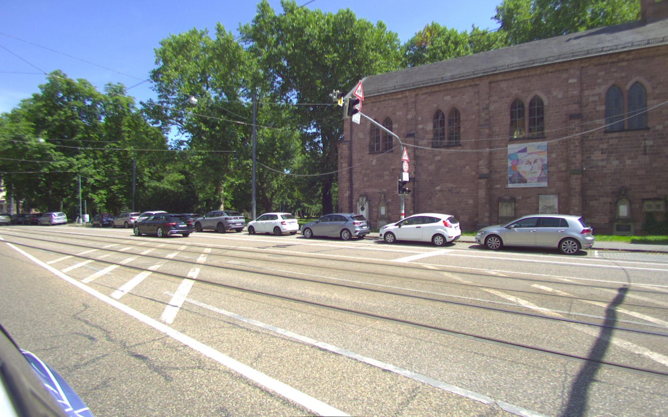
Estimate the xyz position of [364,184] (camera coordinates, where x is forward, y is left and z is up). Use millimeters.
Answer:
(25446, -2592, 1653)

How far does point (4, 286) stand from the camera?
7452mm

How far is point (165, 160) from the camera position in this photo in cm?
3676

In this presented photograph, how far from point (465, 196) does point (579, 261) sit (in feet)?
34.9

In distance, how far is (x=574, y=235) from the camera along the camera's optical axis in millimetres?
12932

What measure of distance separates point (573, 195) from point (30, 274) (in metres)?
23.0

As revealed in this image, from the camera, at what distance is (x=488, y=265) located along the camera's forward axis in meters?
10.3

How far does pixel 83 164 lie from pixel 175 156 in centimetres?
1756

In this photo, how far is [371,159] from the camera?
82.6 feet

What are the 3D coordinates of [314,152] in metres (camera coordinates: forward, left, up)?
(42.67, 1.75, 6.56)

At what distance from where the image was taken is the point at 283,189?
2630 inches

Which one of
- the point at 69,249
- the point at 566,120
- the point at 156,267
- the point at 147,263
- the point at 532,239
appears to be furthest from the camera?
the point at 566,120

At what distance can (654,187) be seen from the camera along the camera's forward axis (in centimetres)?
1747

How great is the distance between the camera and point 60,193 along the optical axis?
6250 centimetres

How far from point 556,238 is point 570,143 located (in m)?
8.52

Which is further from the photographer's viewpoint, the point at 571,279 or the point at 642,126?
the point at 642,126

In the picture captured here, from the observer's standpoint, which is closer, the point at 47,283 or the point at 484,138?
the point at 47,283

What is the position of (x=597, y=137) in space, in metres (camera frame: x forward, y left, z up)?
(18.64, -14.44, 3.68)

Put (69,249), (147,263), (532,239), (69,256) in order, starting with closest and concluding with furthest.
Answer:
1. (147,263)
2. (69,256)
3. (532,239)
4. (69,249)

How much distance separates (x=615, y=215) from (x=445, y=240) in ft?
32.9

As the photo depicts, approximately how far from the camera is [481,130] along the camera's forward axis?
21.1 m

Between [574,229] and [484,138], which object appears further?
[484,138]

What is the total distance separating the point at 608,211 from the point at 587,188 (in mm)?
1520
